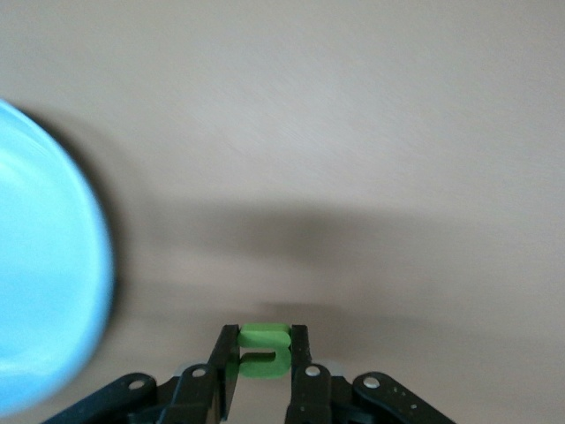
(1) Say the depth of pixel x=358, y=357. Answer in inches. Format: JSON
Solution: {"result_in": 8.6}
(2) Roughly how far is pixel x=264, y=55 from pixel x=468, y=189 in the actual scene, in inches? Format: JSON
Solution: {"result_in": 5.6}
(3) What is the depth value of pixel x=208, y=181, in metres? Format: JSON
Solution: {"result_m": 0.208}
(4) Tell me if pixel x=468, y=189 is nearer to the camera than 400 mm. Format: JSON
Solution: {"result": true}
